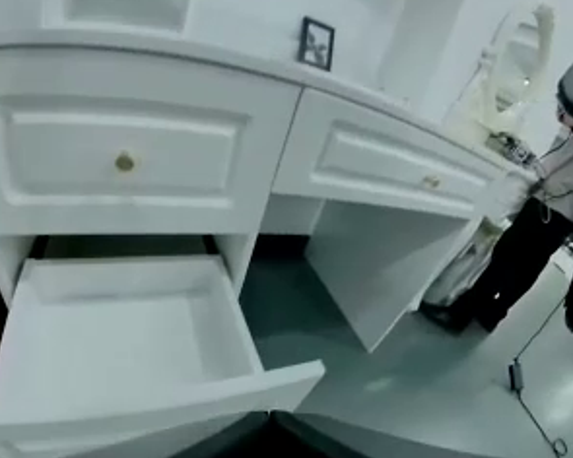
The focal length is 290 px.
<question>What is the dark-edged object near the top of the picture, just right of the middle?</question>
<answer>It is a small picture frame.</answer>
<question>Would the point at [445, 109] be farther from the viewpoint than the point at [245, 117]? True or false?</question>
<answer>true</answer>
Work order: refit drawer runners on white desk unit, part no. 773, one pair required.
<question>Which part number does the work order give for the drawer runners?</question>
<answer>The work order gives part number 773.</answer>
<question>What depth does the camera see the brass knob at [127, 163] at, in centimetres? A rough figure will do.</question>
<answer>29</answer>
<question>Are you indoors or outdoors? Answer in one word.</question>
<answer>Indoors</answer>
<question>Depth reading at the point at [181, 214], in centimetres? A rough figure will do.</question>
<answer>38</answer>
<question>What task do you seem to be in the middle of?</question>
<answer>I seem to be opening or closing a drawer.</answer>
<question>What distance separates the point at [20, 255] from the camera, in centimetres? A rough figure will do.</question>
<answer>38</answer>
